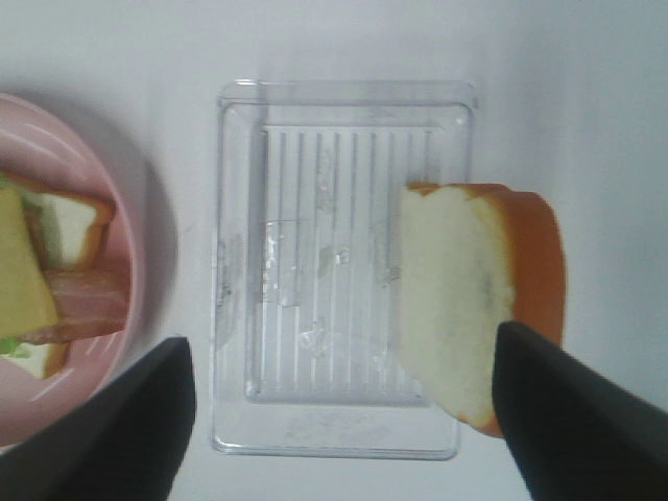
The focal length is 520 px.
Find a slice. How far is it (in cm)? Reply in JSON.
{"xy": [469, 304], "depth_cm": 21.5}
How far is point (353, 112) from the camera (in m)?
0.317
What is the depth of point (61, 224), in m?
0.303
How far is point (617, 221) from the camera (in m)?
0.315
